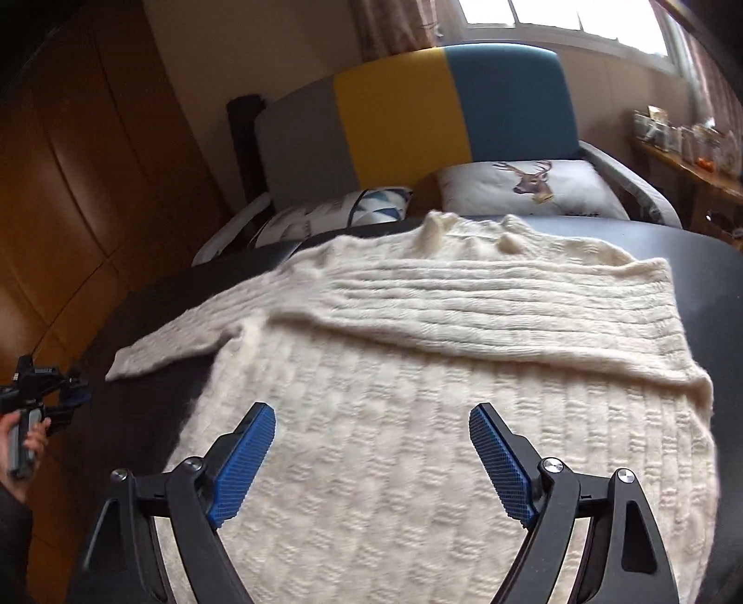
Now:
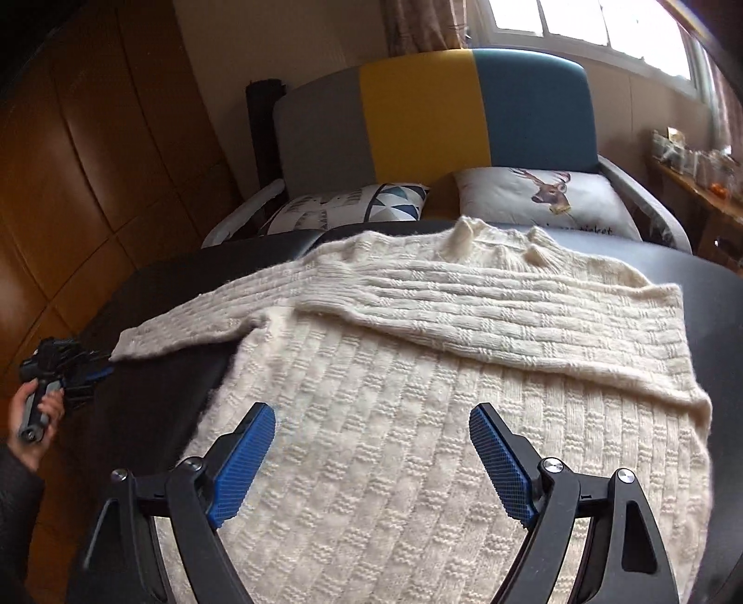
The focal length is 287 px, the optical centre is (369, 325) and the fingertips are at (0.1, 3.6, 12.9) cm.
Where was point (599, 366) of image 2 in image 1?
[578, 350]
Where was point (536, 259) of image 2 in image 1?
[509, 247]
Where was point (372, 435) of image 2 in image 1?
[336, 435]
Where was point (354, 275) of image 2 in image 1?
[325, 280]
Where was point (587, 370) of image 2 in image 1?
[564, 356]
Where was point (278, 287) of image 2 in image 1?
[255, 297]
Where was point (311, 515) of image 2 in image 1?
[277, 516]
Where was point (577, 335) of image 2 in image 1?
[554, 320]
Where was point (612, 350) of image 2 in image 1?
[593, 333]
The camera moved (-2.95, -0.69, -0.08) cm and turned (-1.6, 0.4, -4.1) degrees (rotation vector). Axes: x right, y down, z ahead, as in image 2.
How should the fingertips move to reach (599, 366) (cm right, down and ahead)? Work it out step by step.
Match in image 1: (578, 350)
Lens distortion: too large to triangulate
Depth ~ 15.7 cm
Right of the camera ~ 16.7 cm
Down from the camera ~ 3.0 cm
Offset = (right, down, depth) - fingertips = (16.7, 3.0, 15.7) - (0.1, 3.6, 12.9) = (16.6, -0.6, 2.8) cm
Between the fingers? no
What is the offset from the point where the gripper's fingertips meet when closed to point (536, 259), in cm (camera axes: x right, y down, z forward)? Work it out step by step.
Match in image 1: (509, 247)
Lens distortion: too large to triangulate
Depth ~ 26.9 cm
Right of the camera ~ 18.2 cm
Down from the camera ~ -7.2 cm
Offset = (right, down, depth) - fingertips = (18.2, -7.2, 26.9) - (0.1, 3.6, 12.9) = (18.1, -10.8, 14.0) cm
Between the fingers? no
